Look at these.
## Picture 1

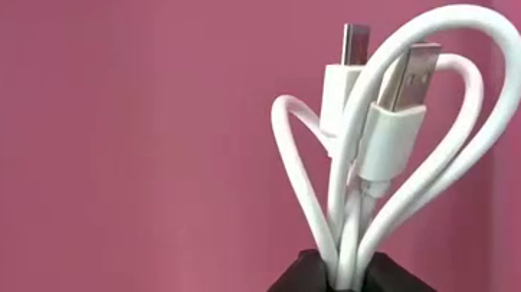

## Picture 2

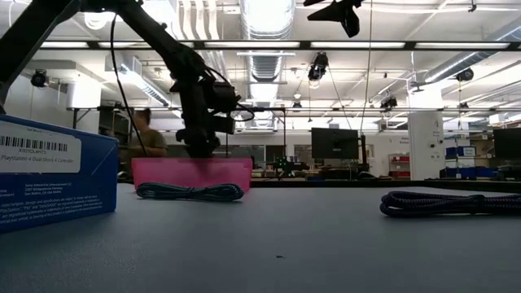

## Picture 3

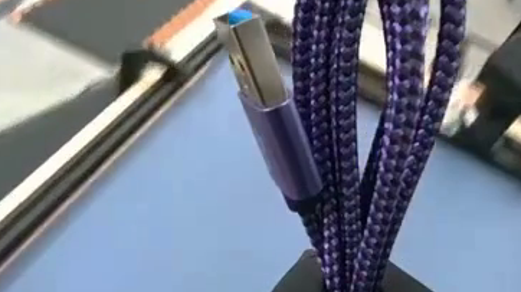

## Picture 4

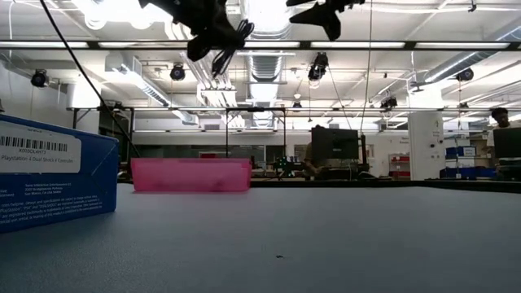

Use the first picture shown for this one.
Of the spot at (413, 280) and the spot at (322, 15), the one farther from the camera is the spot at (322, 15).
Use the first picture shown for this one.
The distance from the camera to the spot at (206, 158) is 144 millimeters.
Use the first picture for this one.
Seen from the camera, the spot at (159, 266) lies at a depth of 147 millimeters.
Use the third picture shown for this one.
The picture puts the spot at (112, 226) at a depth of 442 millimeters.
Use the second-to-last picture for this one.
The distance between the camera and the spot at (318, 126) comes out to 83 millimeters.
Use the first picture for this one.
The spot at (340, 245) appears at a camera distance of 100 millimeters.
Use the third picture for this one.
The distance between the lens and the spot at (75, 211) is 443 millimeters.
